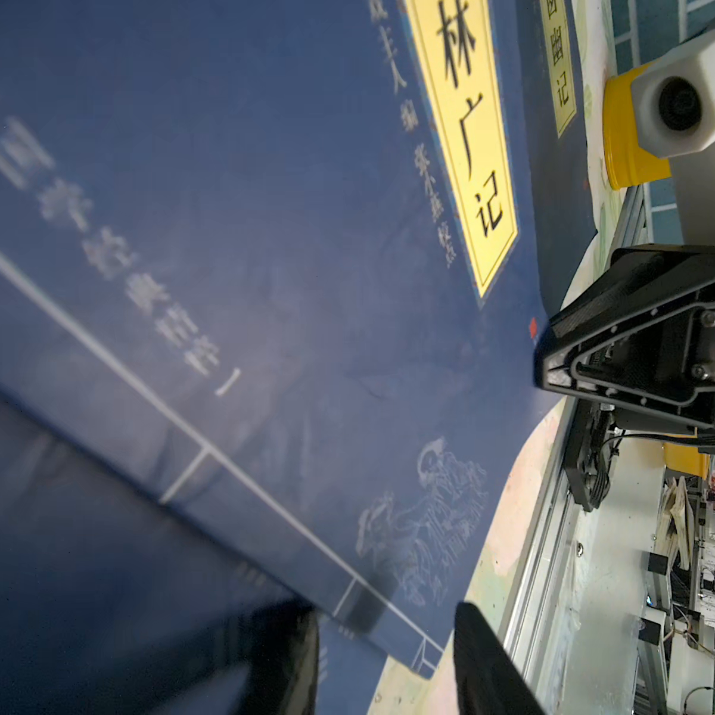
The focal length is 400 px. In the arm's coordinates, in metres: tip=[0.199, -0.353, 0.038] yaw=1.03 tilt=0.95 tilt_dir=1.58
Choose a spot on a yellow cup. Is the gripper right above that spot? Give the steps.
Yellow cup: pixel (636, 167)
Going straight down, the gripper lands at: (347, 607)
Gap right in the picture ≈ 0.350 m
Gap up in the picture ≈ 0.231 m
Picture right, in the arm's axes = (cos(yaw), sin(yaw)) = (cos(1.03), sin(1.03)) = (0.515, 0.857)
Picture up, in the arm's axes = (-sin(yaw), cos(yaw)) = (-0.857, 0.515)
Move = gap right · picture right + gap up · picture up = 0.350 · (0.515, 0.857) + 0.231 · (-0.857, 0.515) = (-0.018, 0.419) m
Goal = tip + move = (0.199, -0.353) + (-0.018, 0.419) = (0.181, 0.066) m
Length of the move = √((-0.018)² + 0.419²) = 0.419 m
Lined up (within 0.02 m)? 0.419 ≥ 0.02, so no
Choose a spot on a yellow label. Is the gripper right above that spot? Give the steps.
Yellow label: pixel (449, 23)
Going straight down, the gripper lands at: (347, 607)
Gap right in the picture ≈ 0.021 m
Gap up in the picture ≈ 0.140 m
Picture right, in the arm's axes = (cos(yaw), sin(yaw)) = (cos(1.03), sin(1.03)) = (0.515, 0.857)
Picture up, in the arm's axes = (-sin(yaw), cos(yaw)) = (-0.857, 0.515)
Move = gap right · picture right + gap up · picture up = 0.021 · (0.515, 0.857) + 0.140 · (-0.857, 0.515) = (-0.109, 0.090) m
Goal = tip + move = (0.199, -0.353) + (-0.109, 0.090) = (0.090, -0.263) m
Length of the move = √((-0.109)² + 0.090²) = 0.141 m
Lined up (within 0.02 m)? 0.141 ≥ 0.02, so no
